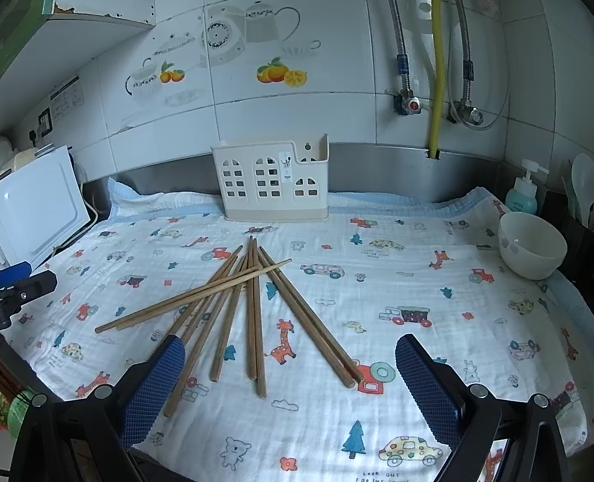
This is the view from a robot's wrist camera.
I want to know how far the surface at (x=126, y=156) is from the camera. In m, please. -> 0.56 m
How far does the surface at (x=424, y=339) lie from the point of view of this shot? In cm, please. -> 22 cm
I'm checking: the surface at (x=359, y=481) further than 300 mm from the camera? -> No
